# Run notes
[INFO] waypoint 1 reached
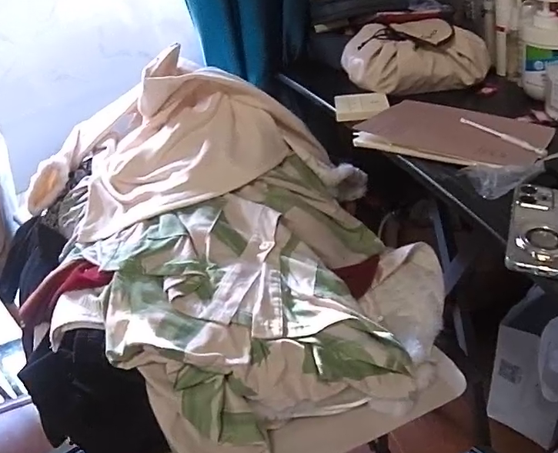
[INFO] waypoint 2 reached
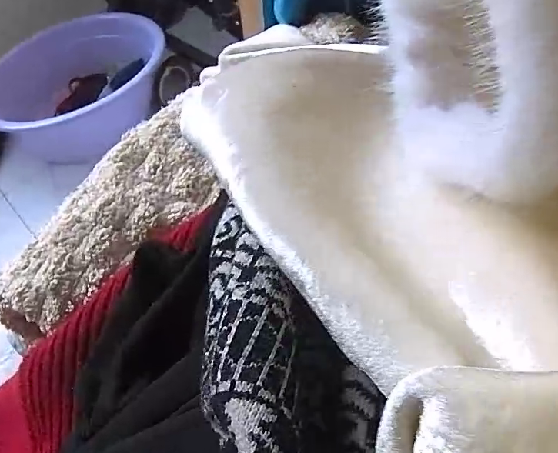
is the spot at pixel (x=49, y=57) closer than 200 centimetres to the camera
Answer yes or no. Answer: Yes.
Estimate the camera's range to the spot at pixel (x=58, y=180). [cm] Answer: Approx. 120 centimetres.
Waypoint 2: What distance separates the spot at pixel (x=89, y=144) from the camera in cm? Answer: Approx. 114 centimetres.
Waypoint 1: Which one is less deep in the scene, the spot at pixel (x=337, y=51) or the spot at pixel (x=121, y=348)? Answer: The spot at pixel (x=121, y=348).
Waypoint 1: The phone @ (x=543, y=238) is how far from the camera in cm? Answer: Approx. 55 centimetres.
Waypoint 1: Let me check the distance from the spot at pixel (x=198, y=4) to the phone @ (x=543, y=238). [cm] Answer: Approx. 90 centimetres.
